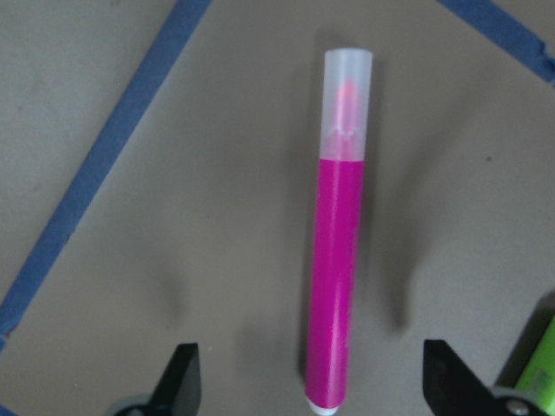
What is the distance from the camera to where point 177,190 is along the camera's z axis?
0.15 meters

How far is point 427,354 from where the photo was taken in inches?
5.75

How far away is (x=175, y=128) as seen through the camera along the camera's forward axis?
0.494 ft

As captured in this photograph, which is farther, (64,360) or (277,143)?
(64,360)

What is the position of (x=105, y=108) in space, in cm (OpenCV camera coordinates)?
(-6.3, -3.6, 15.1)

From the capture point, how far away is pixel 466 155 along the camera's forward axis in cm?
14.6

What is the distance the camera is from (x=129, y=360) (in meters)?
0.17

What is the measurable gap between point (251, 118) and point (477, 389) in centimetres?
11.1

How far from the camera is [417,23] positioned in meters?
0.14

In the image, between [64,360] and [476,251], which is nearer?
[476,251]

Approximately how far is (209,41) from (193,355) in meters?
0.11

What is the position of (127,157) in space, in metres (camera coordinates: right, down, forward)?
(-0.056, -0.019, 0.154)

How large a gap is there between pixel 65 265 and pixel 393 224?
0.13 meters

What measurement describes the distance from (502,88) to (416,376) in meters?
0.11

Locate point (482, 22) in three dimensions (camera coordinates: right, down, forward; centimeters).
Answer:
(6.9, -6.2, 13.7)

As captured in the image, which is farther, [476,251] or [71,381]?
[71,381]

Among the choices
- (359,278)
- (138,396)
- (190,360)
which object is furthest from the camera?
(359,278)

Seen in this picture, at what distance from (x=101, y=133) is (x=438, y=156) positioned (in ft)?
0.41

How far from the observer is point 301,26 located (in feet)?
0.46

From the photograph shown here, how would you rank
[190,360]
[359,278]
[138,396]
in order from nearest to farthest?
1. [138,396]
2. [190,360]
3. [359,278]

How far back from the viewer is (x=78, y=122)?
0.15 metres

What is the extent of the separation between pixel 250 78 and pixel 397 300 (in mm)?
100

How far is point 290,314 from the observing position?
0.16 metres
